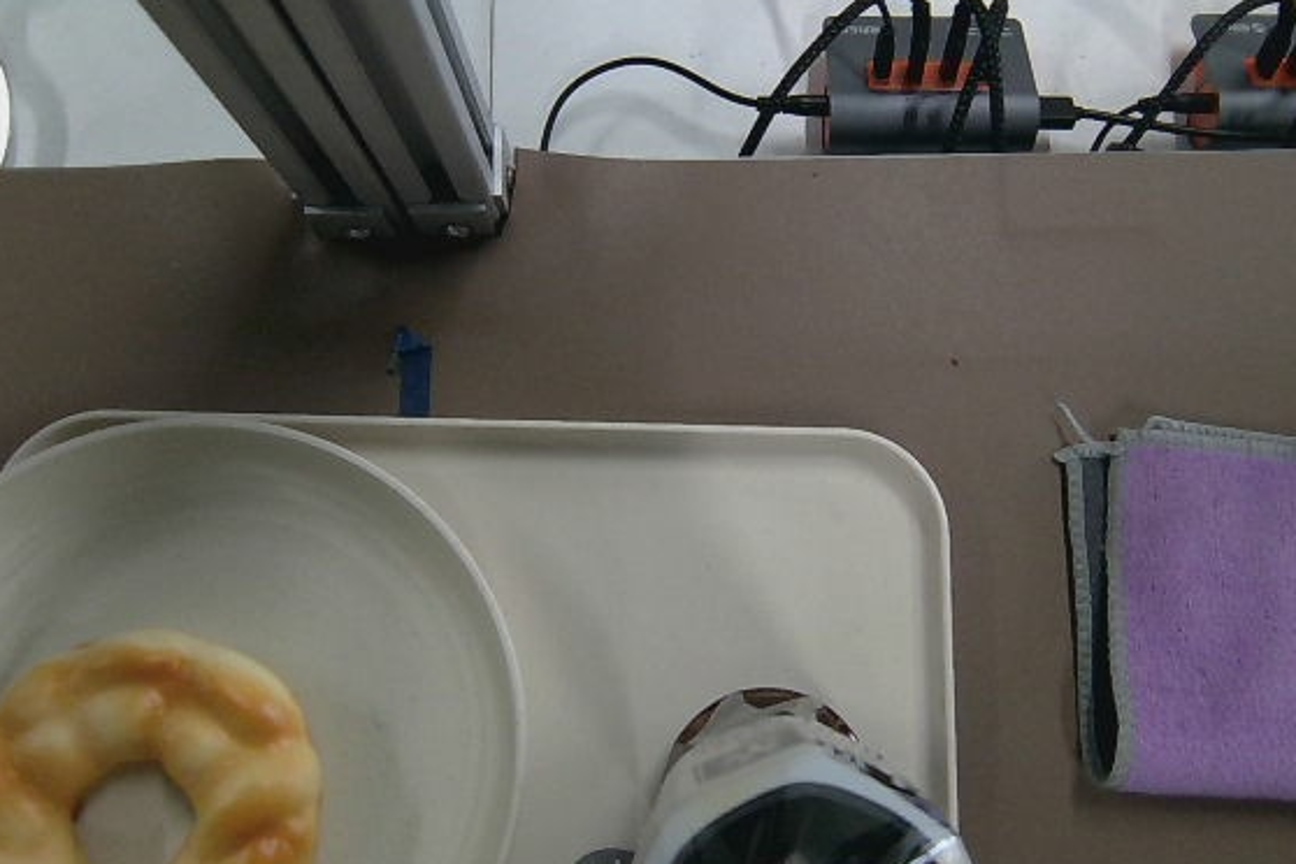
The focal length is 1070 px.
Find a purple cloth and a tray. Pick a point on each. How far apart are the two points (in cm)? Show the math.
Purple cloth: at (1285, 572), depth ≈ 35.0 cm
Tray: at (670, 567), depth ≈ 35.3 cm
Gap across the image ≈ 20.1 cm
Depth gap = 35.3 - 35.0 = 0.3 cm
Total distance = sqrt(gap across the image^2 + depth gap^2) = sqrt(20.1^2 + 0.3^2) = 20.1 cm
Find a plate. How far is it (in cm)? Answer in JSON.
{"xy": [252, 537], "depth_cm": 34.0}
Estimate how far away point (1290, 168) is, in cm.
39.5
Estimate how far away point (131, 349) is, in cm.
36.4
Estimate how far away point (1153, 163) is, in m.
0.394
